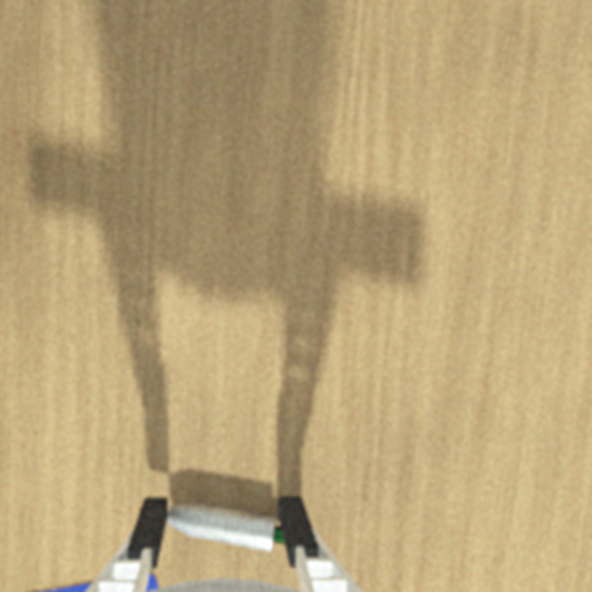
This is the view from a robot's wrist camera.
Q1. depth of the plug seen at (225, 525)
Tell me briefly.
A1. The plug seen at (225, 525) sits 6.2 inches from the camera.

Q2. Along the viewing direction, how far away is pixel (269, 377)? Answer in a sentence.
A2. The distance from the camera to pixel (269, 377) comes out to 6.6 inches.

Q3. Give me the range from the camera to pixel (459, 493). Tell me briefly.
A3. The camera depth at pixel (459, 493) is 6.4 inches.

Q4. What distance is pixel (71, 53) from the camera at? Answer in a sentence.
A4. From the viewpoint of this photo, pixel (71, 53) is 6.9 inches away.

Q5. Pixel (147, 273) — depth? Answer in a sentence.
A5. From where the picture was taken, pixel (147, 273) is about 6.7 inches away.

